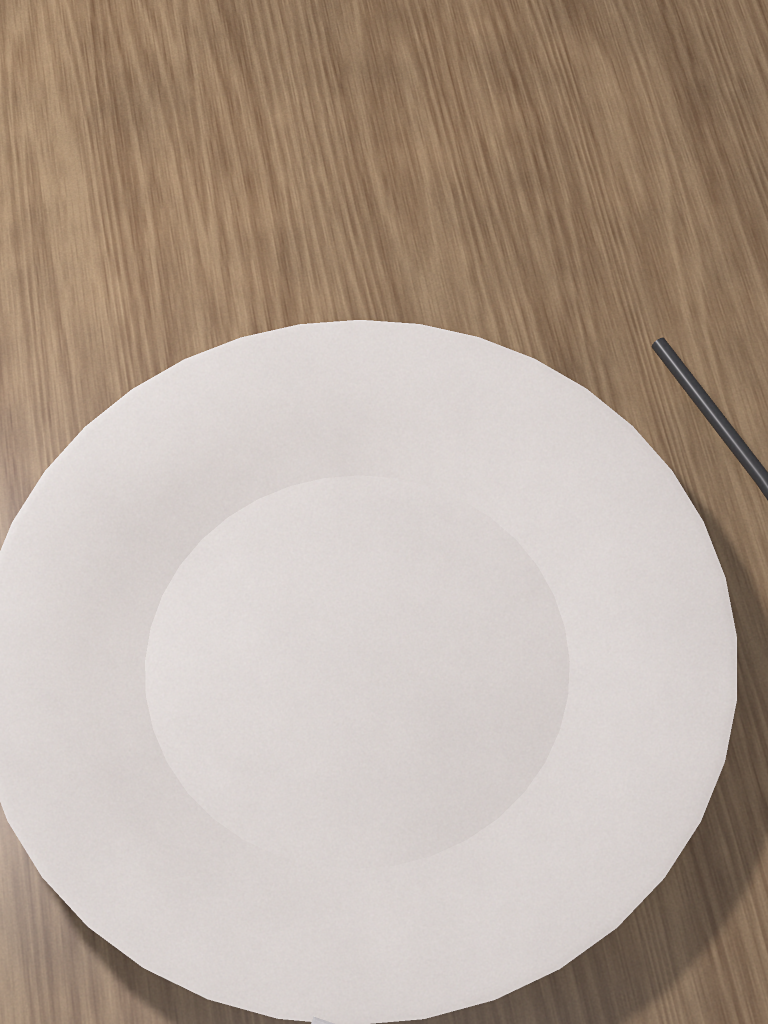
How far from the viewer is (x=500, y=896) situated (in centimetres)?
53.8

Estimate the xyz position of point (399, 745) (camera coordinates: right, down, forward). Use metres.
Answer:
(0.005, 0.075, 0.569)

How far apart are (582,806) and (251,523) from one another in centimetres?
14.8

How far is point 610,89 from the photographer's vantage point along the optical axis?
699mm

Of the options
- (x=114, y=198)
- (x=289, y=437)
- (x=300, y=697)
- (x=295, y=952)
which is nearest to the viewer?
(x=295, y=952)

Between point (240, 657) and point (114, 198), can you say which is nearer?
point (240, 657)

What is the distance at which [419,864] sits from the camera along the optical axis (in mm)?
551

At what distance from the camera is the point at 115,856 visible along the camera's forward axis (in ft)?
1.776

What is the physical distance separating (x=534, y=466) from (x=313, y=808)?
0.140 meters

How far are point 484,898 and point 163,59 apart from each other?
0.362m

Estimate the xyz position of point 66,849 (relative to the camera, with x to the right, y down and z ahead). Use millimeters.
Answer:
(-96, 102, 538)

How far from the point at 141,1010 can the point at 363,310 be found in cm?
26.0

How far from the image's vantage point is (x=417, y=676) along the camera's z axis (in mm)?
580

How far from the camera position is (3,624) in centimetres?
57.1

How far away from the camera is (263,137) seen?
2.263ft

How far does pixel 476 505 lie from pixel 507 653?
55mm

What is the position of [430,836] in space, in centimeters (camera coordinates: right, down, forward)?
(1.4, 10.1, 55.5)

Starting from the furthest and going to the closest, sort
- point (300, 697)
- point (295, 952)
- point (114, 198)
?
point (114, 198), point (300, 697), point (295, 952)

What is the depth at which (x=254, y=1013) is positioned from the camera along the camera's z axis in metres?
0.535

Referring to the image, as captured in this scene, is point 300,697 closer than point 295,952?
No

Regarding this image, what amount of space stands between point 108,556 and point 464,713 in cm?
12.9

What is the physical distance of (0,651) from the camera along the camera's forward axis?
0.567 meters
